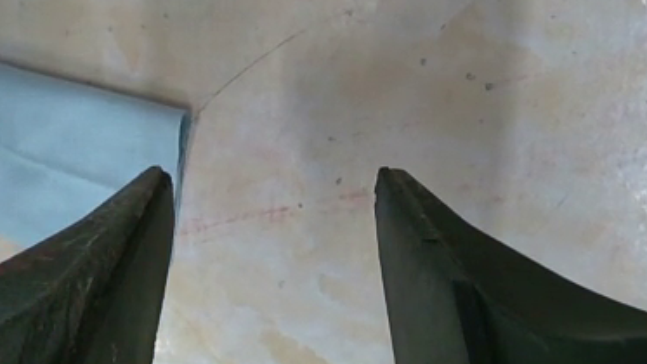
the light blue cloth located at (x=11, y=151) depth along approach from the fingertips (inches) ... 2.0
